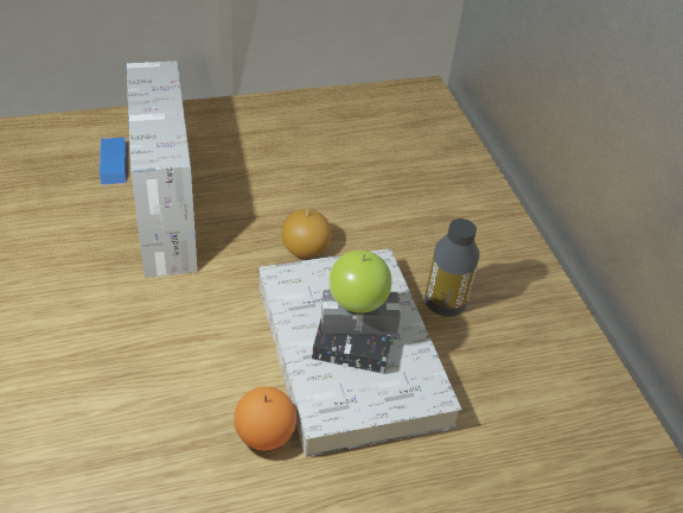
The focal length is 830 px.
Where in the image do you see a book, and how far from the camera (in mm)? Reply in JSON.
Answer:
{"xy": [346, 392], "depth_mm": 854}

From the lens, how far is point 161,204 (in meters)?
0.91

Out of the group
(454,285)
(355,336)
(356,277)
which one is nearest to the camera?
(356,277)

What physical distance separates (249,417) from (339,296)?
0.15 m

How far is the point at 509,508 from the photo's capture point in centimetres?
81.3

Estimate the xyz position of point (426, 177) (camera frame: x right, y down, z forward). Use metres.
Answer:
(0.118, -0.110, 1.161)

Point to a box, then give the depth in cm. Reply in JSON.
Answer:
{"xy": [160, 169], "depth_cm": 87.9}

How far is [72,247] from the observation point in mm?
1015

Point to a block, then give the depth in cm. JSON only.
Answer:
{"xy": [113, 160], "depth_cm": 110.9}

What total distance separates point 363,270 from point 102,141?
1.646 feet

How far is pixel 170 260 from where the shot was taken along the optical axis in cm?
97.6

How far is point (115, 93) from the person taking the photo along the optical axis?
2.70 m

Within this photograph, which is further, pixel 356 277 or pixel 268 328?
pixel 268 328

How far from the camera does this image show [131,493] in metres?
0.79

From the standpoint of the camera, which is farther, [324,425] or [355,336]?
[355,336]

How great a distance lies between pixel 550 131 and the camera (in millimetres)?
1078

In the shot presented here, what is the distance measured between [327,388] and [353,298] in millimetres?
103

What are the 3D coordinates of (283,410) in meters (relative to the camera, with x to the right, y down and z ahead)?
(-0.056, 0.149, 0.810)

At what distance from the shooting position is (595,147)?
38.70 inches

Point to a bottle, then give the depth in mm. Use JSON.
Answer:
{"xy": [453, 270], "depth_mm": 927}

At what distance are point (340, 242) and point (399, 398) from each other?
0.27m
